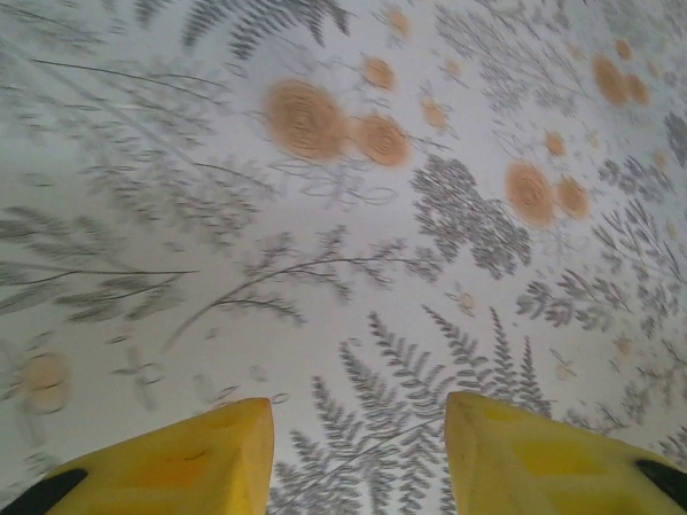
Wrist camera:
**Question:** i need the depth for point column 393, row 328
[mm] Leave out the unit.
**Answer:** 197

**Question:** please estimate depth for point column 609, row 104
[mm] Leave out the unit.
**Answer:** 346

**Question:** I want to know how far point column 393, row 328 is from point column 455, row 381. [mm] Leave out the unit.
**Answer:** 40

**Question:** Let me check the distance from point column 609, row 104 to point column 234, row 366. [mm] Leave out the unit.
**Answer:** 350

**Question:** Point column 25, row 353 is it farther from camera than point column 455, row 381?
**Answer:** no

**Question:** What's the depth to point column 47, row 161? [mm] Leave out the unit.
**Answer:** 150

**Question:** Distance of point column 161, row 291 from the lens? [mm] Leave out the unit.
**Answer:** 156

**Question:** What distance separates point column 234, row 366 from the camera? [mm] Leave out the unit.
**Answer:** 161

